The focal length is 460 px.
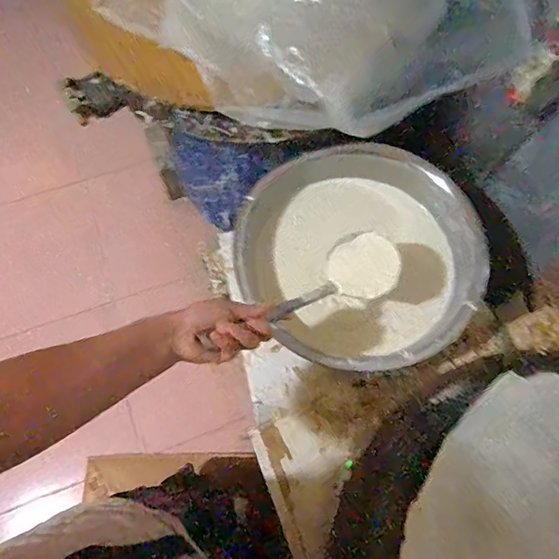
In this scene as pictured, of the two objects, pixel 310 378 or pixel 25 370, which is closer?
pixel 25 370

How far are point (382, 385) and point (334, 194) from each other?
344 millimetres

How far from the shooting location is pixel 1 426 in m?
0.380

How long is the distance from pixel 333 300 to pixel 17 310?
598 millimetres

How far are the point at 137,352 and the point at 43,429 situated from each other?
102 millimetres

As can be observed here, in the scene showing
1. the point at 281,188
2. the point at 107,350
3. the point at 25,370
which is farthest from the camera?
the point at 281,188

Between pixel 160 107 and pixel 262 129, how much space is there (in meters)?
0.171

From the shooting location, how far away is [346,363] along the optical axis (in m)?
0.679

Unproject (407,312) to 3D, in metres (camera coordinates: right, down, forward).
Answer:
(0.211, 0.054, 0.754)

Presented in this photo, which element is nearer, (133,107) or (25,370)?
(25,370)

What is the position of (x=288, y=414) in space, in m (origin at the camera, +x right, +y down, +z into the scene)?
(0.016, 0.226, 0.769)

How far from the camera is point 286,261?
33.67 inches

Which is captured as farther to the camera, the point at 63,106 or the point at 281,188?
the point at 281,188

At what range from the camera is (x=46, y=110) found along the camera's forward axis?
70.6 centimetres

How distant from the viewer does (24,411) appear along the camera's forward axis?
15.46 inches

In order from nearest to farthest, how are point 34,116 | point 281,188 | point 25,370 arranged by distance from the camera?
point 25,370 → point 34,116 → point 281,188

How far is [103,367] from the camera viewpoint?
43.5 cm

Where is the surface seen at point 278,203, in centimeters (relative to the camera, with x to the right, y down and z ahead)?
(-0.2, -14.0, 84.4)

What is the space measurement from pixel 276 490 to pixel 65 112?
0.673 m

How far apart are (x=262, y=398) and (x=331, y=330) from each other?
16.3cm

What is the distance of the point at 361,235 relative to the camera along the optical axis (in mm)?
697

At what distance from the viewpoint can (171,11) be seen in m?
0.657

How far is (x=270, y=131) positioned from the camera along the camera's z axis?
74.1 centimetres
